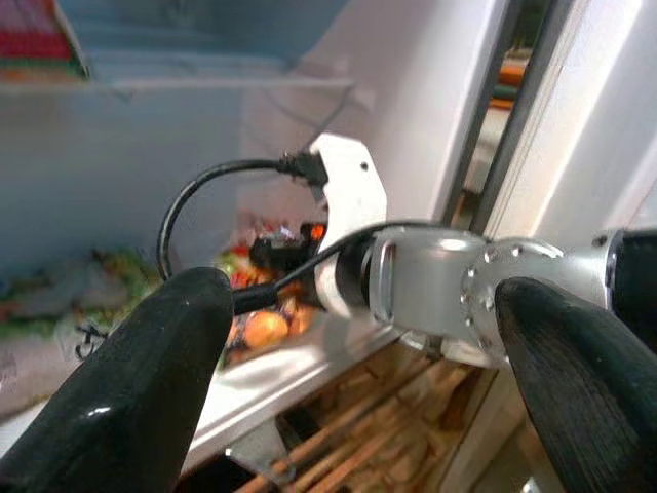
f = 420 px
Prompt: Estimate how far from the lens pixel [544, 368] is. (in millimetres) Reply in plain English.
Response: I'd say 80 mm.

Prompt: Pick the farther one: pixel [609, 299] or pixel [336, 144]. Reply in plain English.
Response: Pixel [336, 144] is further.

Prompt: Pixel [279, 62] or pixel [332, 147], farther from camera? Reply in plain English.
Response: Pixel [279, 62] is the farther one.

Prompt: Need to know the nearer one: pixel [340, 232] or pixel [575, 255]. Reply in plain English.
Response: The nearer one is pixel [575, 255].

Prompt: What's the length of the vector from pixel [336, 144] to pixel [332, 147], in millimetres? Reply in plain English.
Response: About 5 mm, straight-line.

